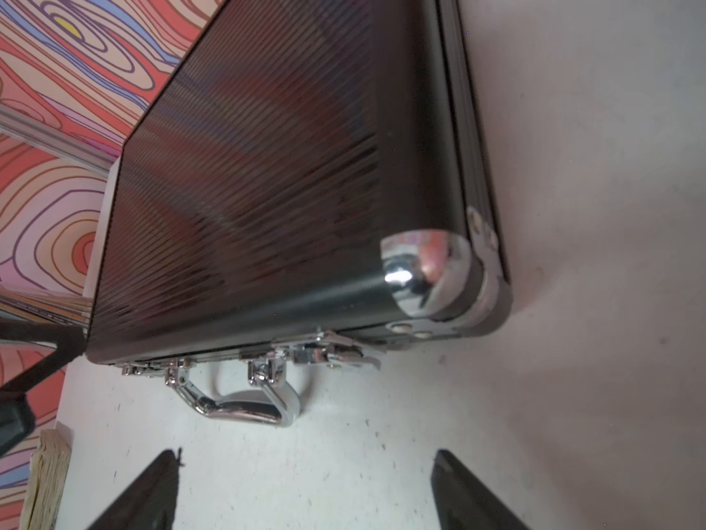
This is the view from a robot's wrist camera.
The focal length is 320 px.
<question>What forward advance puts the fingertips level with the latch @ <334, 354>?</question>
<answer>approximately 1.1 inches</answer>
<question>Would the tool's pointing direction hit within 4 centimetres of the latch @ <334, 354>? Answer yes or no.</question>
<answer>yes</answer>
